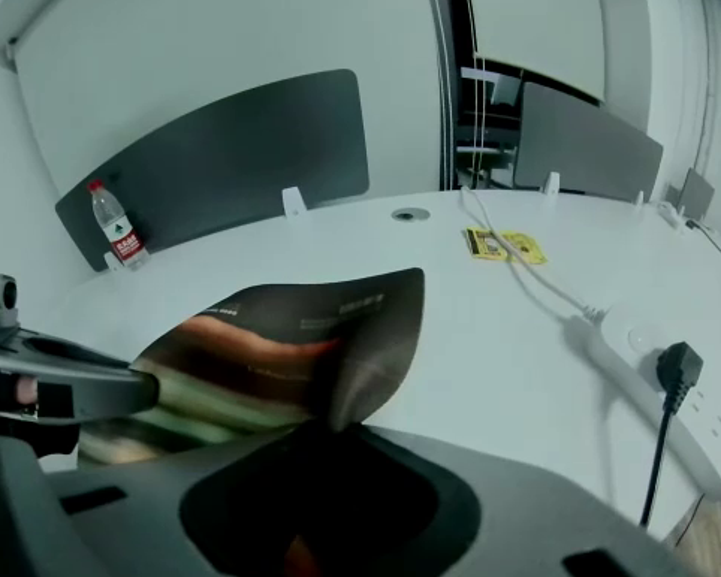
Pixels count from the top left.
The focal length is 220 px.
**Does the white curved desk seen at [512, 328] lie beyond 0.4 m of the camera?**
no

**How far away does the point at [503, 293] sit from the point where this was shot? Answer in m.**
It's about 0.213 m away.

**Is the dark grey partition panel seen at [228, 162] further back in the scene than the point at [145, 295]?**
yes

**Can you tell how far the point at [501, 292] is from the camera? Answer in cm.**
Approximately 21.5 cm.

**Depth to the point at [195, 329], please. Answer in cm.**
14.3 cm from the camera.

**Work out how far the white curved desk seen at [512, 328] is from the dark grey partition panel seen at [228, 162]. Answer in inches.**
Best guess: 19.9 in.

